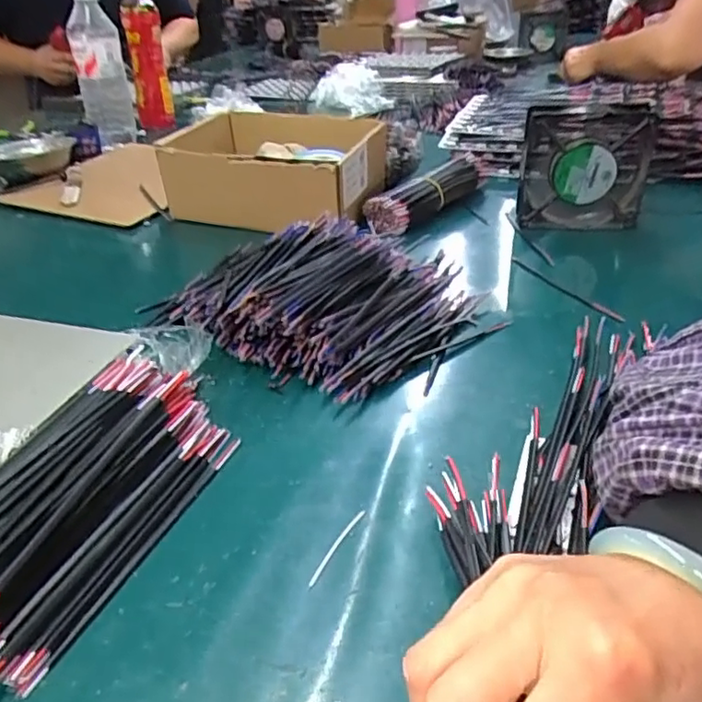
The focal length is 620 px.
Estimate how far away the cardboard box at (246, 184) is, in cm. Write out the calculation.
Edge pixels: (158, 167), (385, 175)
Actual size ≈ 26.5 cm
Size in the image = √((385 - 158)² + (175 - 167)²) = 227 px
Depth = focal length · actual size / size in the image = 620 · 26.5 / 227 = 72.4 cm
